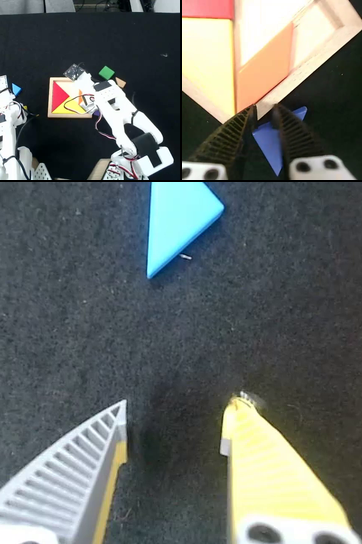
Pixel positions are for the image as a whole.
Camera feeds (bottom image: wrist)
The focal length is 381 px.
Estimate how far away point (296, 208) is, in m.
0.136
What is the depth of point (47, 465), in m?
0.098
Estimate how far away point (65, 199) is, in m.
0.139
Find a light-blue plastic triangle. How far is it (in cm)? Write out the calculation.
Position in the image: (177, 212)
Edge pixels: (149, 217), (215, 220)
Span in pixels = √((215 - 149)² + (220 - 217)²) = 66 px
Actual span ≈ 2.3 cm
Distance from the camera = focal length × actual span / span in pixels = 381 × 2.3 / 66 = 13.3 cm
